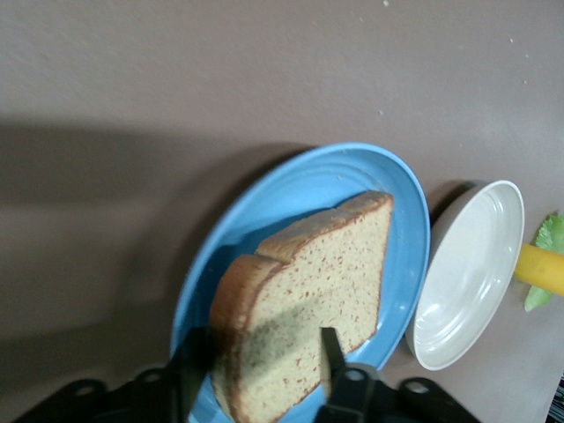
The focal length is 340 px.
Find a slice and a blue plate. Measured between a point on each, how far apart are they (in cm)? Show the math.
Slice: pixel (312, 277), depth: about 16.9 cm
Blue plate: pixel (328, 175), depth: about 19.3 cm
Offset in the image plane: about 5.4 cm
Depth offset = 19.3 - 16.9 = 2.4 cm
Distance = sqrt(offset in the image plane^2 + depth offset^2) = sqrt(5.4^2 + 2.4^2) = 5.9 cm
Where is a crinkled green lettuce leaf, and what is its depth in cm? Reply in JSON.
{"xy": [551, 233], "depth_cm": 52.1}
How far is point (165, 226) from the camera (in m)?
0.16
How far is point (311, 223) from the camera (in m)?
0.18
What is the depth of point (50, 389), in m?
0.15
